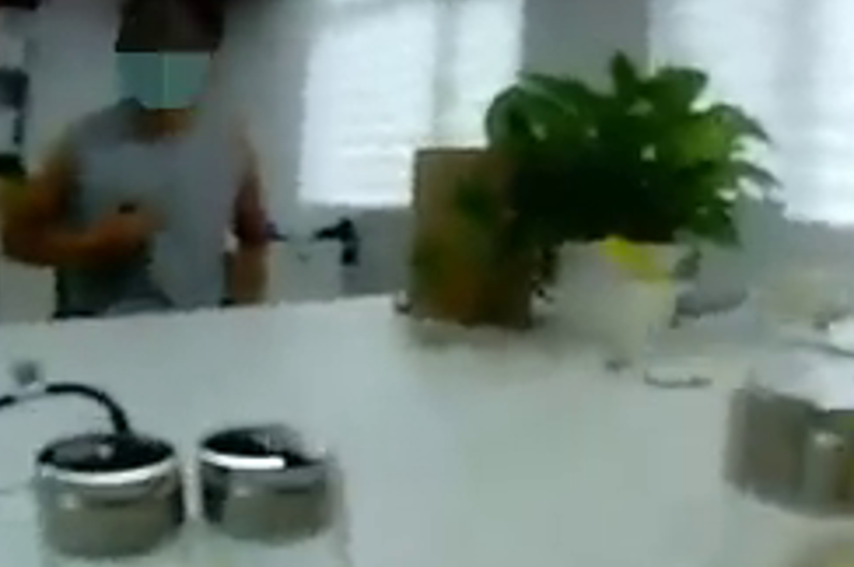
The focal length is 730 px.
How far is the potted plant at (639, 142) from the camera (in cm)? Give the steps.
Real span ≈ 32.8 cm
Edges: (532, 268), (699, 74)
Span in pixels = √((699 − 532)² + (268 − 74)²) = 256 px
Depth = focal length × real span ÷ span in pixels = 730 × 32.8 ÷ 256 = 93.5 cm
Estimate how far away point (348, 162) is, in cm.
398.6
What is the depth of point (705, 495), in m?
0.405
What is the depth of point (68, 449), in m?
0.172
